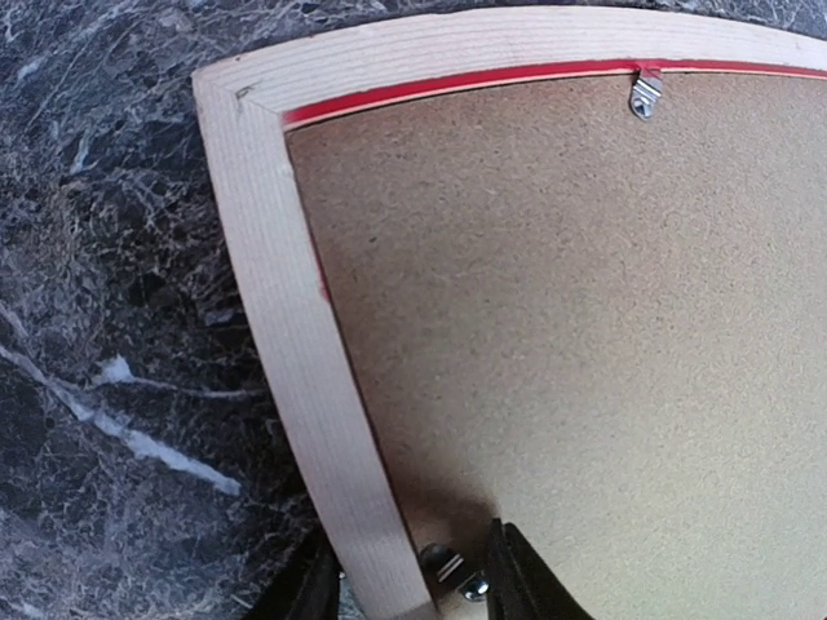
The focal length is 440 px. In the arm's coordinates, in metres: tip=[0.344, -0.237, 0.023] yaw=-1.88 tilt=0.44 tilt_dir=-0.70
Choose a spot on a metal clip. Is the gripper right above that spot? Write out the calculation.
Metal clip: at (446, 565)
Spot straight below the gripper: (412, 546)
Gap right in the image ≈ 0.008 m
Gap up in the image ≈ -0.008 m
Image right, in the arm's axes = (cos(yaw), sin(yaw)) = (cos(-1.88), sin(-1.88)) = (-0.304, -0.953)
Image up, in the arm's axes = (-sin(yaw), cos(yaw)) = (0.953, -0.304)
Move = gap right * image right + gap up * image up = 0.008 * (-0.304, -0.953) + (-0.008) * (0.953, -0.304) = (-0.010, -0.005) m
New position = tip + move = (0.344, -0.237) + (-0.010, -0.005) = (0.334, -0.242) m
Length of the move = sqrt((-0.010)^2 + (-0.005)^2) = 0.011 m
Lined up (within 0.02 m)? 0.011 < 0.02, so yes
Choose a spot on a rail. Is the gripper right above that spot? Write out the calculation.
Rail: at (279, 257)
Spot straight below the gripper: (412, 546)
Gap right in the image ≈ -0.026 m
Gap up in the image ≈ 0.064 m
Image right, in the arm's axes = (cos(yaw), sin(yaw)) = (cos(-1.88), sin(-1.88)) = (-0.304, -0.953)
Image up, in the arm's axes = (-sin(yaw), cos(yaw)) = (0.953, -0.304)
Move = gap right * image right + gap up * image up = -0.026 * (-0.304, -0.953) + 0.064 * (0.953, -0.304) = (0.069, 0.005) m
New position = tip + move = (0.344, -0.237) + (0.069, 0.005) = (0.413, -0.232) m
Length of the move = sqrt(0.069^2 + 0.005^2) = 0.069 m
Lined up (within 0.02 m)? 0.069 >= 0.02, so no
